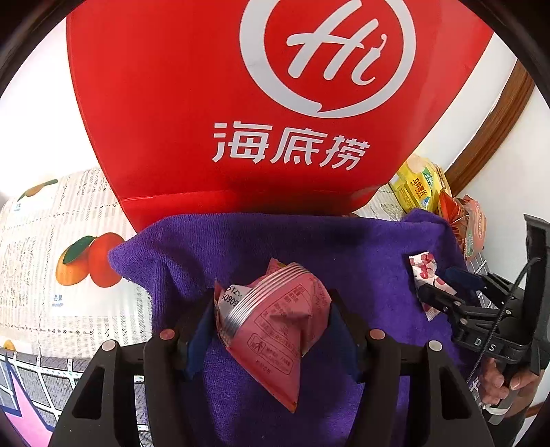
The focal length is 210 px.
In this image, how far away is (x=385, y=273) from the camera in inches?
7.19

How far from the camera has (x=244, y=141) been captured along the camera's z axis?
100 mm

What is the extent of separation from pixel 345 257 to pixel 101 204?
0.238 m

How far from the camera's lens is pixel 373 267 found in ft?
0.597

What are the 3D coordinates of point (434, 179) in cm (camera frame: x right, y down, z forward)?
(24.6, -9.0, 23.9)

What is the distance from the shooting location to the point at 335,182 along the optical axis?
0.147 metres

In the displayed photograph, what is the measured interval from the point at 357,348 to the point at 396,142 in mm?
132

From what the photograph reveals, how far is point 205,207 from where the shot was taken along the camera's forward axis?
138 mm

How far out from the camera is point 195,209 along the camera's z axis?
0.136 metres

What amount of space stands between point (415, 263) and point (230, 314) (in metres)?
0.195

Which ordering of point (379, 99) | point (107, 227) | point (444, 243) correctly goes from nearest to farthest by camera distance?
point (379, 99) < point (107, 227) < point (444, 243)

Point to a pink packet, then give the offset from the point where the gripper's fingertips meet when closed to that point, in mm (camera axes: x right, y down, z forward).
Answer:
(275, 327), offset (2, 4, -44)

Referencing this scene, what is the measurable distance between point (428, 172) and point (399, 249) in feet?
0.497

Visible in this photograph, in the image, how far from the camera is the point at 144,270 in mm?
110

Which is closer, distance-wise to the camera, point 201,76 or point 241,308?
point 201,76

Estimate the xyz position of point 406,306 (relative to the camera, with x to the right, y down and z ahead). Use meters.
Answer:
(0.137, 0.068, 0.174)

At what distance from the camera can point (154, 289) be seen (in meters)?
0.106

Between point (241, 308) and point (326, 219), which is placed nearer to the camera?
point (241, 308)
